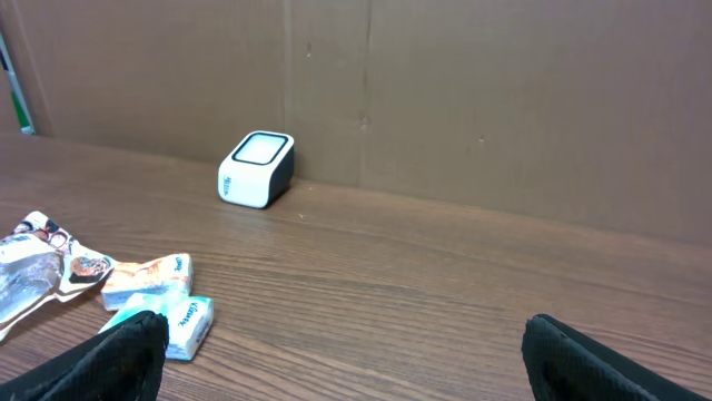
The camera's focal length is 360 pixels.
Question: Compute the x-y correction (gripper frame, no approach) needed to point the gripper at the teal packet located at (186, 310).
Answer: 14.6 cm left, 14.7 cm down

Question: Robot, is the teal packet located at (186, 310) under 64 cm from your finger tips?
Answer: Yes

